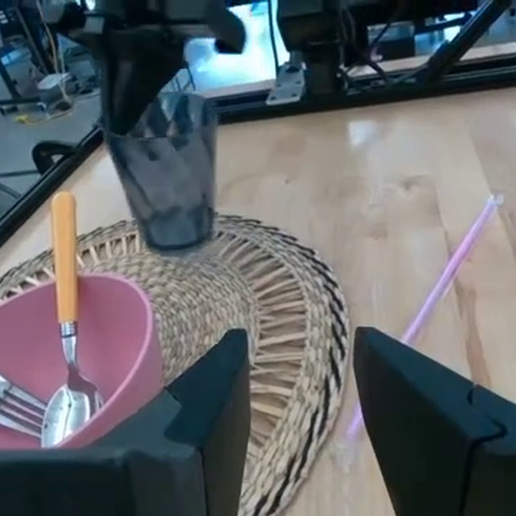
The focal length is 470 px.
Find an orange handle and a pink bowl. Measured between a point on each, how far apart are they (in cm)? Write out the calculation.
Orange handle: at (62, 201), depth ≈ 32.8 cm
Pink bowl: at (9, 343), depth ≈ 31.5 cm
Offset across the image ≈ 10.3 cm
Depth offset = 32.8 − 31.5 = 1.3 cm
Total distance = √(offset across the image² + depth offset²) = √(10.3² + 1.3²) = 10.4 cm
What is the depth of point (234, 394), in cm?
7.8
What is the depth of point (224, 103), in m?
0.715
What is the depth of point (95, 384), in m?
0.322
